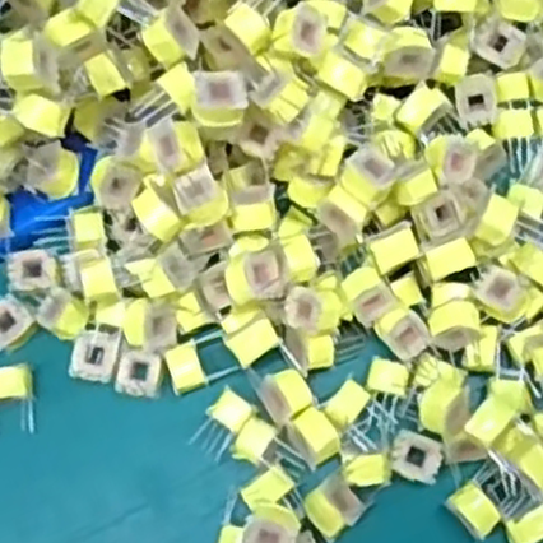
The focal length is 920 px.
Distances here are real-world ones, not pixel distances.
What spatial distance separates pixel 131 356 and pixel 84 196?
2.24 inches

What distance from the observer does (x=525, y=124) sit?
1.050ft

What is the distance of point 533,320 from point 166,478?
133 millimetres

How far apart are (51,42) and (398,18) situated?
113 millimetres

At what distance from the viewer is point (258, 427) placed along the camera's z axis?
0.300 meters

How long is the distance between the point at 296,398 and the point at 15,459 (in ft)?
0.317

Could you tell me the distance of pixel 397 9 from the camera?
304 mm

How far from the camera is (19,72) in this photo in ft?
0.868

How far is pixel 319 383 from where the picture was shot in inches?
12.10

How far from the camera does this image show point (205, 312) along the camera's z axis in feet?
1.023

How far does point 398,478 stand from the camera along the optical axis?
305 mm

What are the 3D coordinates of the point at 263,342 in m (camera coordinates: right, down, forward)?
(-0.002, 0.023, 0.297)

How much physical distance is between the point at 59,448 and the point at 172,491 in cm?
4.1

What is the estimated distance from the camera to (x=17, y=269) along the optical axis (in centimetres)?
32.0

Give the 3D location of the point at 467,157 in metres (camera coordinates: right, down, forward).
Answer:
(0.066, -0.038, 0.305)

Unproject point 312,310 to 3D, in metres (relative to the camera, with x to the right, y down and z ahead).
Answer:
(0.013, 0.012, 0.294)

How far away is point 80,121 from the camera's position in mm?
317

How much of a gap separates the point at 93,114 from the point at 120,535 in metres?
0.141
